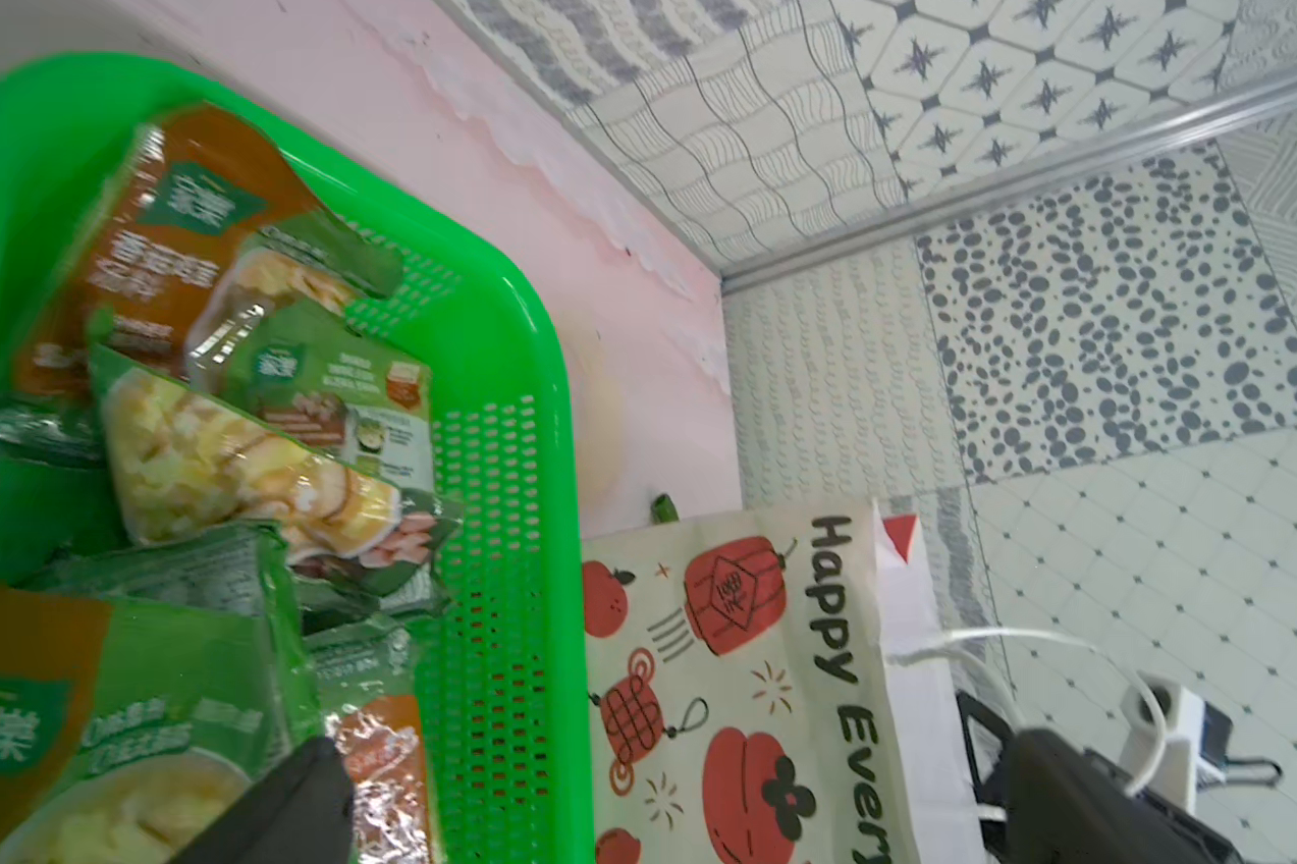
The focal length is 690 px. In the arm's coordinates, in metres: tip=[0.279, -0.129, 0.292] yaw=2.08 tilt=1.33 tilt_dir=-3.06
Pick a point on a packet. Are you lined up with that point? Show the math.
Packet: pixel (104, 719)
Going straight down, the gripper lands at: (3, 832)
Error right in the image ~ 0.007 m
Error up in the image ~ 0.026 m
Image right, in the arm's axes = (cos(yaw), sin(yaw)) = (cos(2.08), sin(2.08)) = (-0.487, 0.873)
Image up, in the arm's axes = (-sin(yaw), cos(yaw)) = (-0.873, -0.487)
Move = error right * image right + error up * image up = 0.007 * (-0.487, 0.873) + 0.026 * (-0.873, -0.487) = (-0.026, -0.007) m
Target = tip + move = (0.279, -0.129) + (-0.026, -0.007) = (0.253, -0.136) m
Distance to move = sqrt((-0.026)**2 + (-0.007)**2) = 0.027 m
Lined up (within 0.02 m)? 0.027 >= 0.02, so no
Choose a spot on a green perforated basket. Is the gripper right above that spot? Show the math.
Green perforated basket: pixel (519, 829)
Going straight down, the gripper lands at: (3, 832)
Error right in the image ~ 0.204 m
Error up in the image ~ 0.013 m
Image right, in the arm's axes = (cos(yaw), sin(yaw)) = (cos(2.08), sin(2.08)) = (-0.487, 0.873)
Image up, in the arm's axes = (-sin(yaw), cos(yaw)) = (-0.873, -0.487)
Move = error right * image right + error up * image up = 0.204 * (-0.487, 0.873) + 0.013 * (-0.873, -0.487) = (-0.111, 0.172) m
Target = tip + move = (0.279, -0.129) + (-0.111, 0.172) = (0.168, 0.043) m
Distance to move = sqrt((-0.111)**2 + 0.172**2) = 0.205 m
Lined up (within 0.02 m)? 0.205 >= 0.02, so no
